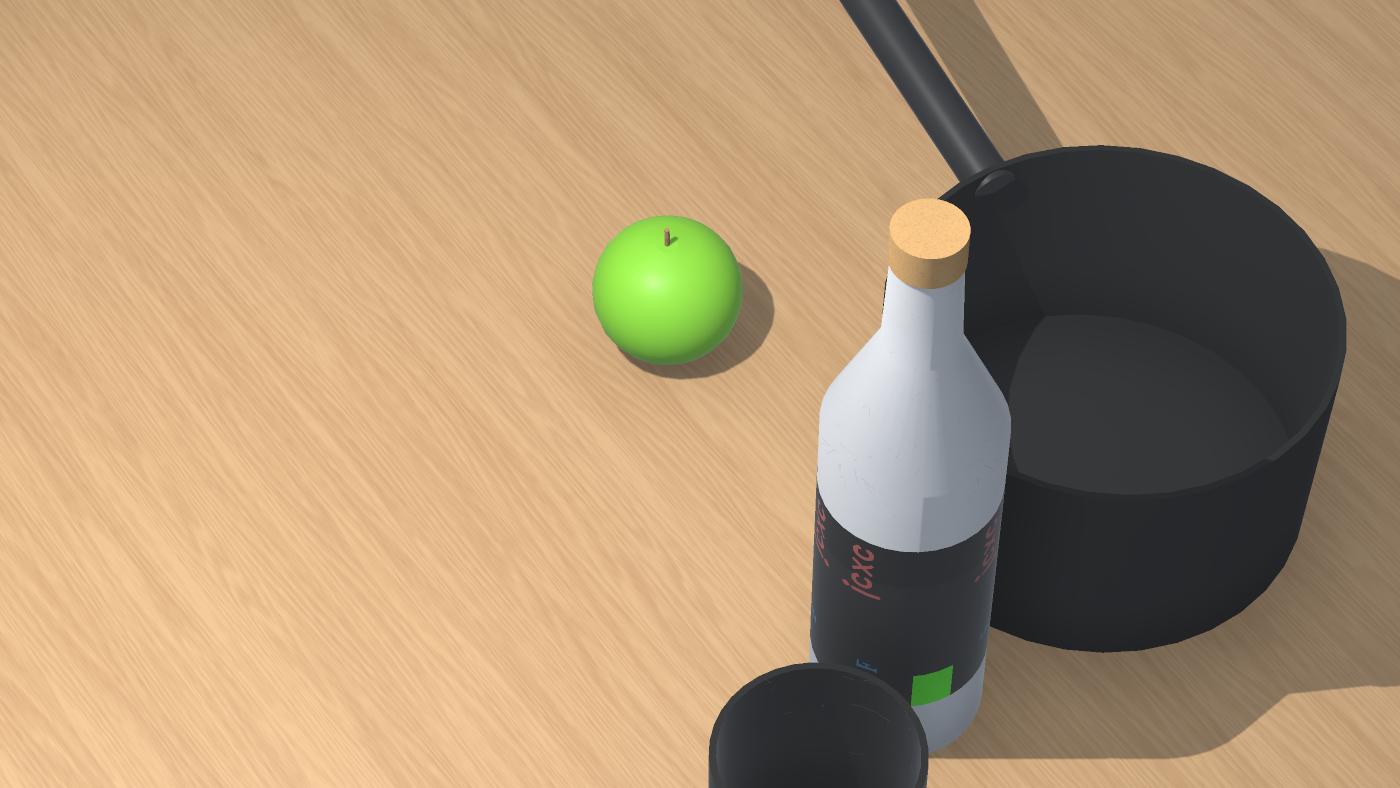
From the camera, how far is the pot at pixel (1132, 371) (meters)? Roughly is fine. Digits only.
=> 1.7
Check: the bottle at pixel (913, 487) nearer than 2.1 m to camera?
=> Yep
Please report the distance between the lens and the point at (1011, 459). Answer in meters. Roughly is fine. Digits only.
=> 1.6
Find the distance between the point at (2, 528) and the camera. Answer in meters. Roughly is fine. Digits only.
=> 1.6
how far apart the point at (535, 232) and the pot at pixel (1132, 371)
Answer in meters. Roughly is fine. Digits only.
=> 0.3
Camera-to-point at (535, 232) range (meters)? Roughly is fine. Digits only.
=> 1.7
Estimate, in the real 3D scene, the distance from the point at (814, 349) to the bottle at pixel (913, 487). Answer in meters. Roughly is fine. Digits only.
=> 0.3
